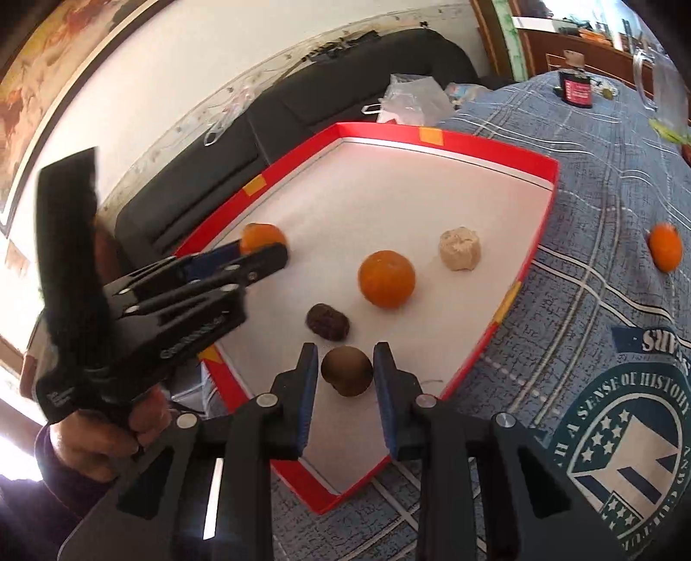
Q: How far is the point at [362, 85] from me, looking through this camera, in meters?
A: 0.821
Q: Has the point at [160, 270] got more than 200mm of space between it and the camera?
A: No.
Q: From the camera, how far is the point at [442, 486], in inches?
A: 1.7
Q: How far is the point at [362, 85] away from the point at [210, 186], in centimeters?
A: 71.6
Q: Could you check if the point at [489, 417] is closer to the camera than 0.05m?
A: No.
